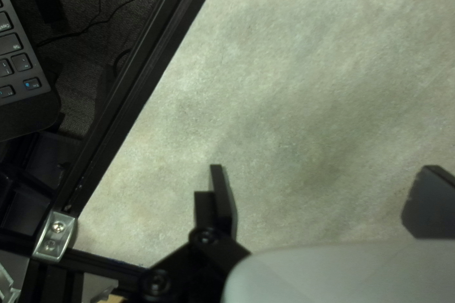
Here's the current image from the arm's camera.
The camera sees the metal bracket at a depth of 23.9 centimeters.
The black frame rail sits 20.5 centimeters from the camera.
Between the metal bracket at (x=55, y=235) and the black frame rail at (x=127, y=111), the distance is 10.8 centimeters.
A ruler laid along the metal bracket would read about 3.4 centimeters.
From the image, the width of the metal bracket is estimated at 2.1 centimeters.
